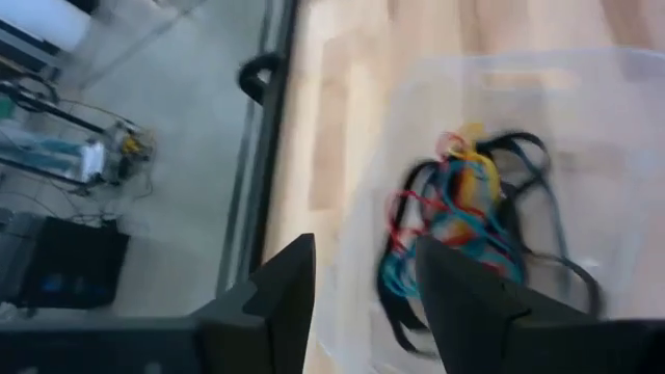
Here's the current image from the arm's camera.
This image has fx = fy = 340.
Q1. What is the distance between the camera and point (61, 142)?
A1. 121.3 in

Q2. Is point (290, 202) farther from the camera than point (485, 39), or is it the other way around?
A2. point (290, 202)

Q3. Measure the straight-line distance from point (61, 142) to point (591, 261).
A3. 156.3 in

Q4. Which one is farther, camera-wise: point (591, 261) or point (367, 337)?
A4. point (367, 337)

